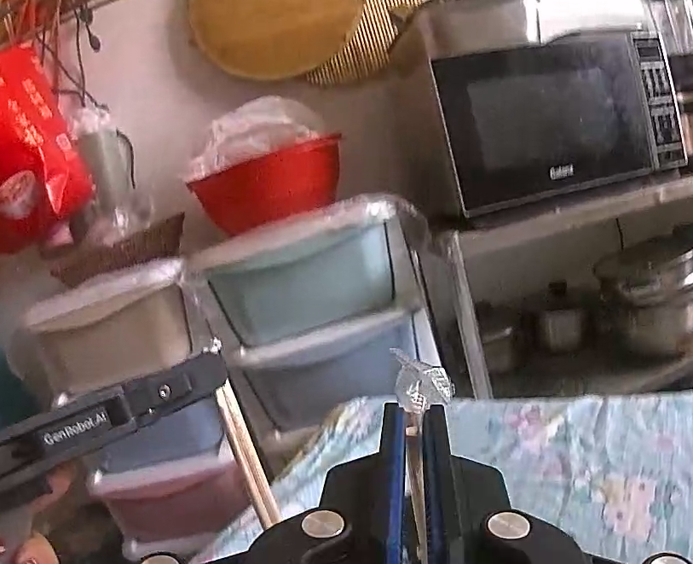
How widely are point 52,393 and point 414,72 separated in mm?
884

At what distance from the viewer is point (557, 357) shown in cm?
105.7

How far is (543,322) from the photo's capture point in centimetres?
107.2

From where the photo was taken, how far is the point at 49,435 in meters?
0.149

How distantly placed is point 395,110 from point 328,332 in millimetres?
520

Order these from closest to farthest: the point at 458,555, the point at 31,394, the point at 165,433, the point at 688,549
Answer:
the point at 458,555, the point at 688,549, the point at 165,433, the point at 31,394

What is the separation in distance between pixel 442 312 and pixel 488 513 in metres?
0.899

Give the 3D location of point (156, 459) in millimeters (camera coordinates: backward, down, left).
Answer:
(-877, 318, 355)

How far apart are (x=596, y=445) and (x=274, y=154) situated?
60.9 cm

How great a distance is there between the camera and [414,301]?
0.855 m

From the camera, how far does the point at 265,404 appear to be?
0.890m

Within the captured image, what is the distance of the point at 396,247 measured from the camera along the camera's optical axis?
85.5 cm

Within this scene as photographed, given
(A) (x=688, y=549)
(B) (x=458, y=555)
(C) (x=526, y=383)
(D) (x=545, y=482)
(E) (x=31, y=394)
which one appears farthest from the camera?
(E) (x=31, y=394)

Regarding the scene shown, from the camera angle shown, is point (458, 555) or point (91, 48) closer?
point (458, 555)

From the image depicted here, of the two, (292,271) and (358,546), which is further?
(292,271)

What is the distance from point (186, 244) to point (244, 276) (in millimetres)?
324

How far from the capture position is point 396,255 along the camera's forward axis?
0.858 m

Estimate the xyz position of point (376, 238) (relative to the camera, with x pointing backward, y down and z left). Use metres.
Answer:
(-0.826, -0.069, -0.047)

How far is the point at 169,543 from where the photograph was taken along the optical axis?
88.9 cm

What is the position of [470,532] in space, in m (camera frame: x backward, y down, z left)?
(-0.077, 0.041, -0.019)

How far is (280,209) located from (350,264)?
143mm

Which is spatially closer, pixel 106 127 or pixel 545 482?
pixel 545 482

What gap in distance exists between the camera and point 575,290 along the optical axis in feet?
3.661
